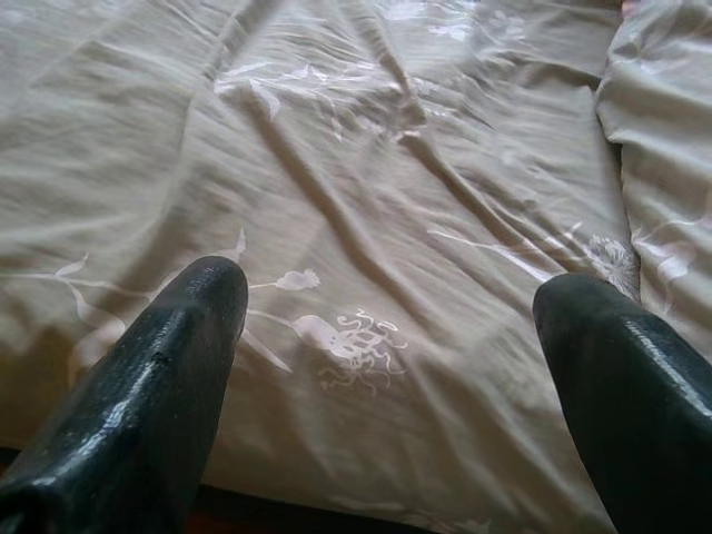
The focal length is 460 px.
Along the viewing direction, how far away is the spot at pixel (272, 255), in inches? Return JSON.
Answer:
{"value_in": 12.3}
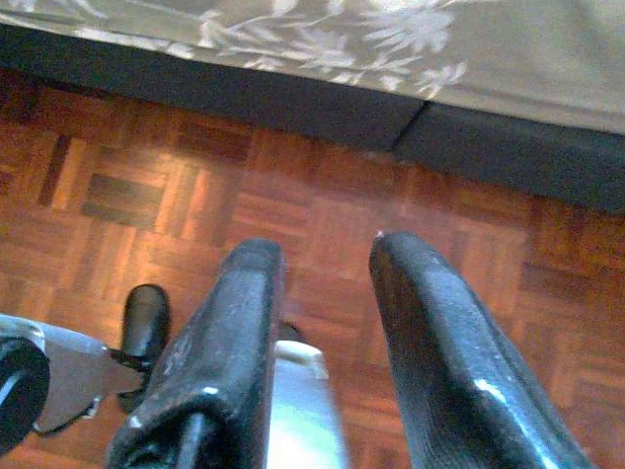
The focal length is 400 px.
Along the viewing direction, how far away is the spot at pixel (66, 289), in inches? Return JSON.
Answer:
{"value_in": 25.9}
